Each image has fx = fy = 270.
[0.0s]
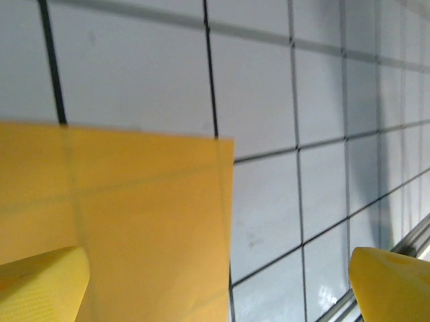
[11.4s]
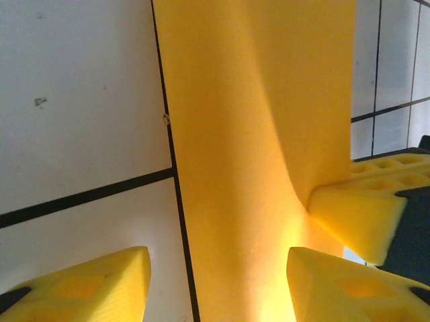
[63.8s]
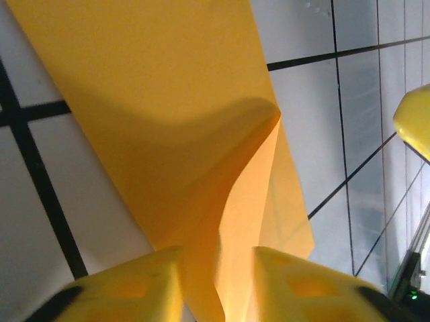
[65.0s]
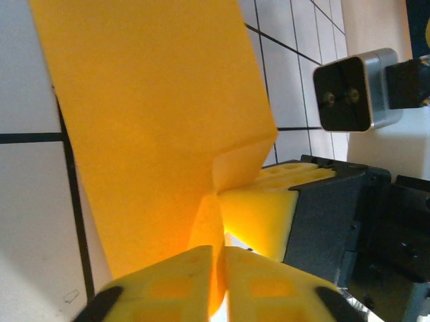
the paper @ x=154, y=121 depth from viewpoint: 147 mm
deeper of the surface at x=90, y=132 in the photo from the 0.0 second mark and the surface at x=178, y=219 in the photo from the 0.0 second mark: the surface at x=178, y=219 in the photo from the 0.0 second mark
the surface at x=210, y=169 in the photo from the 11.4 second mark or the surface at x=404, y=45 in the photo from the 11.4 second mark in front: the surface at x=210, y=169 in the photo from the 11.4 second mark
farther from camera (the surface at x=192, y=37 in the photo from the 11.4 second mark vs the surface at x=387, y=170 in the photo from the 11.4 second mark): the surface at x=387, y=170 in the photo from the 11.4 second mark
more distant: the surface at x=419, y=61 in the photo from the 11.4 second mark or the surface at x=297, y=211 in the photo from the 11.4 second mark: the surface at x=419, y=61 in the photo from the 11.4 second mark
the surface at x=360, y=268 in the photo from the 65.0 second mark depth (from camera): 135 mm
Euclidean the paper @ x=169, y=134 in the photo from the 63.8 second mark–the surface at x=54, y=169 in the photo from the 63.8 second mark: 40 mm
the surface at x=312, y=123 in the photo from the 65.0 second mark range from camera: 365 mm
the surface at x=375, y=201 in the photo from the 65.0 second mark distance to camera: 134 mm
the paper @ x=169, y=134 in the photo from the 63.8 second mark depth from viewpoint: 100 mm
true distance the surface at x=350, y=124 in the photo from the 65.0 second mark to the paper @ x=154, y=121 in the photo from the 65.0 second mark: 113 mm
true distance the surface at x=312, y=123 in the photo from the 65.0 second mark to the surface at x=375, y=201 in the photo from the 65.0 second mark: 248 mm
